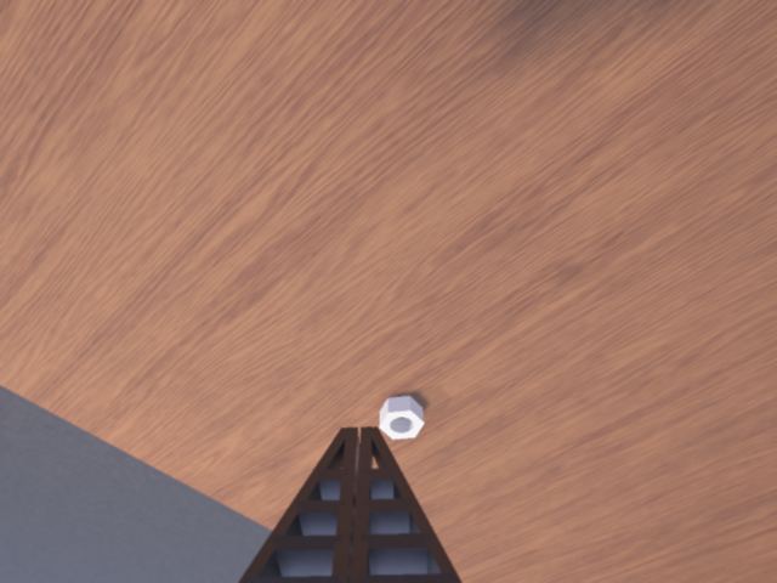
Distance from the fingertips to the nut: 22.0 centimeters.
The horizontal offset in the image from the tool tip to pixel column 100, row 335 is 16.8 centimeters left.
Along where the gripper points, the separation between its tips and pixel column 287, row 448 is 14.6 centimeters.
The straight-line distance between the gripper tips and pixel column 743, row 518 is 44.7 centimeters.
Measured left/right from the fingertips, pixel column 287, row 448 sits 6.6 centimeters left.
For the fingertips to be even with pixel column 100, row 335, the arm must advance 14.8 centimeters.
